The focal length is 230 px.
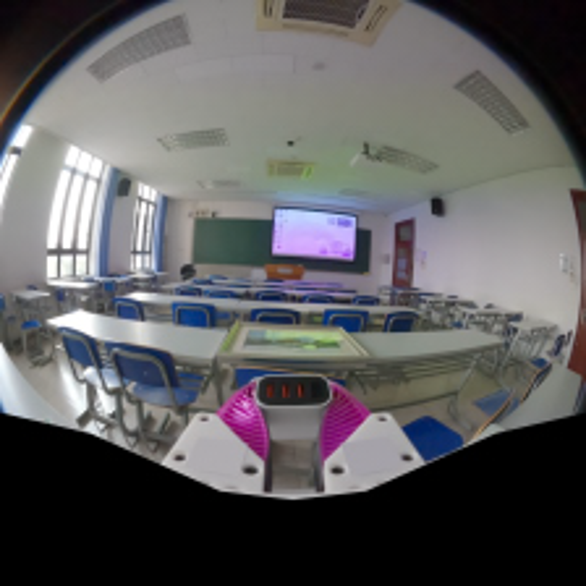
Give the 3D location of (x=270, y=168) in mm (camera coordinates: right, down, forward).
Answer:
(-450, -2455, 4083)

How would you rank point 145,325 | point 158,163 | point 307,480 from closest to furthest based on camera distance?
point 307,480, point 145,325, point 158,163

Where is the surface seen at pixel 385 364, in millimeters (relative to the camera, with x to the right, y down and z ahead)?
(407, 320, 916)

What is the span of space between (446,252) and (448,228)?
0.54 m

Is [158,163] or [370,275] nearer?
[158,163]

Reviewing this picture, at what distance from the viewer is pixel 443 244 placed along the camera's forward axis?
4282 millimetres

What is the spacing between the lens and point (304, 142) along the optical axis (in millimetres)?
2987

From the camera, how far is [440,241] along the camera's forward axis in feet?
14.33

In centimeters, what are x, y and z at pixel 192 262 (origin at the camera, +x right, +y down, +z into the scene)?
(-299.7, -86.7, 630.6)

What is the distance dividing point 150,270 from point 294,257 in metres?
4.03

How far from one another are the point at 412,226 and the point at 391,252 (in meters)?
1.29

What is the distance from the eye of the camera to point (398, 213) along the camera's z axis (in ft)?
20.25

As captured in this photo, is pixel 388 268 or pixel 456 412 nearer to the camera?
pixel 456 412

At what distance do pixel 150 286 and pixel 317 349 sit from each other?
15.524 feet

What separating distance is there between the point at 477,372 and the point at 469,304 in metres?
1.56

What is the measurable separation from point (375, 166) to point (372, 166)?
0.170 feet

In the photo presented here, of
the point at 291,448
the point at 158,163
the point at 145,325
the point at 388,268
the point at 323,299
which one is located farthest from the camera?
the point at 388,268

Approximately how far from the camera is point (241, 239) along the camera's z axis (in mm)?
6422

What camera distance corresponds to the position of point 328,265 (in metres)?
6.88

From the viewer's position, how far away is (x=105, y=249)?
130.65 inches

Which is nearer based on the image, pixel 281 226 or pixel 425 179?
pixel 425 179

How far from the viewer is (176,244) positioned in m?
6.20

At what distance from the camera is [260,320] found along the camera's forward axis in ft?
5.37
